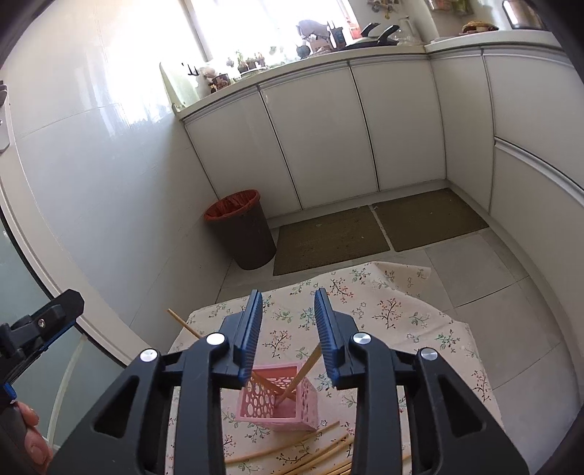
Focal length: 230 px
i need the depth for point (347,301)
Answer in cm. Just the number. 39.7
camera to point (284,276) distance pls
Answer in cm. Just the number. 92.3
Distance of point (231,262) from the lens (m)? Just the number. 1.132
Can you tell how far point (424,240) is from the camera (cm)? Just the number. 80.0
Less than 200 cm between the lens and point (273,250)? yes
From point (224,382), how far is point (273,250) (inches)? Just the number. 38.9
